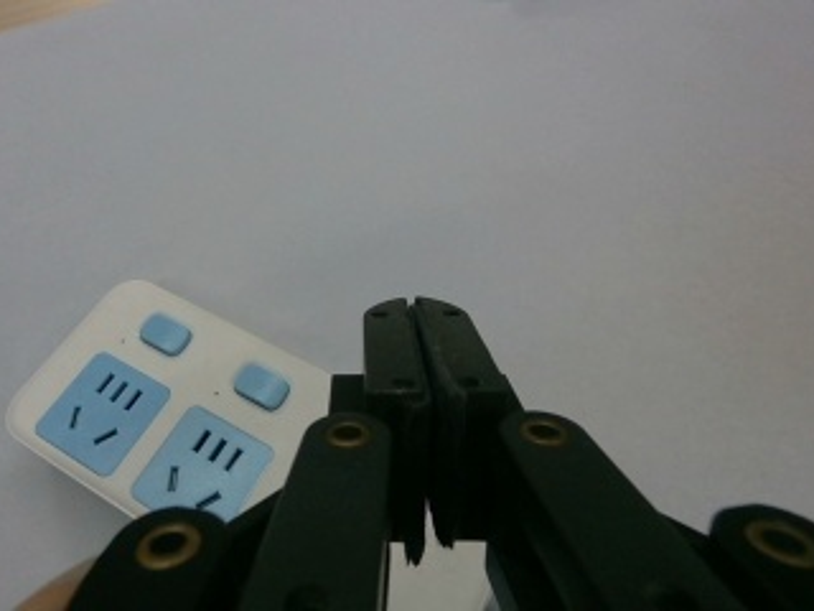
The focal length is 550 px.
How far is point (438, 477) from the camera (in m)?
0.08
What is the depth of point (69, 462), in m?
0.18
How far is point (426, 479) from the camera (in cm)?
8.0
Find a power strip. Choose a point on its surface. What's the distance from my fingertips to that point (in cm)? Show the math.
Where the fingertips would meet: at (413, 342), depth ≈ 11.4 cm
Power strip: at (169, 406), depth ≈ 18.5 cm
Forward = object depth - fingertip depth = 18.5 - 11.4 = 7.1 cm
Right of the fingertips ≈ -7.6 cm
Down from the fingertips ≈ 2.6 cm
Total distance = sqrt(forward^2 + right^2 + down^2) = sqrt(7.1^2 + (-7.6)^2 + 2.6^2) = 10.7 cm
